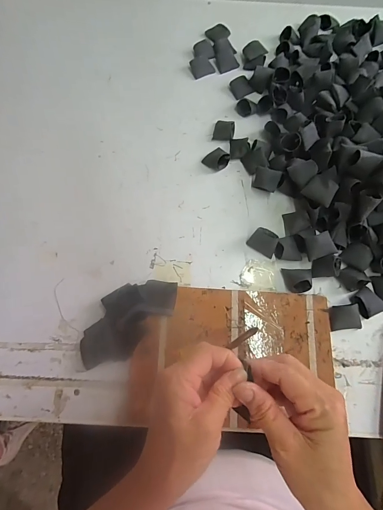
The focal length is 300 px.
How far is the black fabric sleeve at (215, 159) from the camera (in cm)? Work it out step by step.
Endpoints: (207, 154), (226, 166)
Actual size: about 3.9 cm
Size in pixels = sqrt((226 - 207)^2 + (166 - 154)^2) = 22 px
Depth = focal length * actual size / size in pixels = 300 * 3.9 / 22 = 53.2 cm
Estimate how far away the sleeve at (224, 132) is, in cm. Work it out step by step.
Endpoints: (213, 130), (234, 130)
Actual size: about 3.9 cm
Size in pixels = 234 - 213 = 21 px
Depth = focal length * actual size / size in pixels = 300 * 3.9 / 21 = 55.7 cm
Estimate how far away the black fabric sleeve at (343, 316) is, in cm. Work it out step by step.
Endpoints: (329, 319), (360, 315)
Actual size: about 4.5 cm
Size in pixels = sqrt((360 - 329)^2 + (319 - 315)^2) = 31 px
Depth = focal length * actual size / size in pixels = 300 * 4.5 / 31 = 43.5 cm
